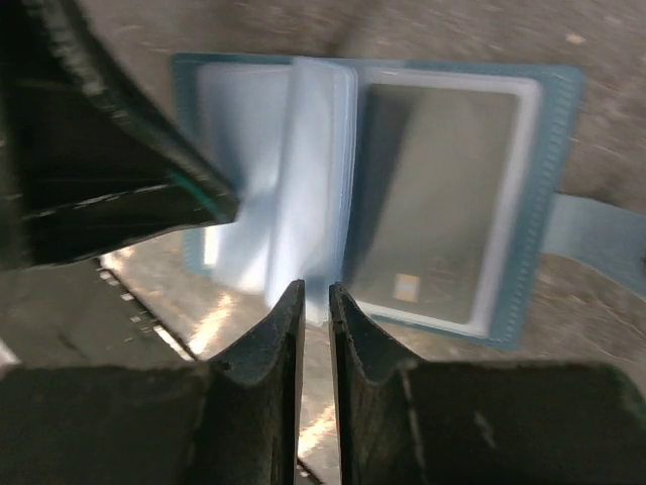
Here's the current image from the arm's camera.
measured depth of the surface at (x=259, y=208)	6.9 inches
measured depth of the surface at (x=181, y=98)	7.1 inches
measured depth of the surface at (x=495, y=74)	5.5 inches
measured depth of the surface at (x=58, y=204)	4.8 inches
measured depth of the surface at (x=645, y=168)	5.1 inches
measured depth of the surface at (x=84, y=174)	4.9 inches
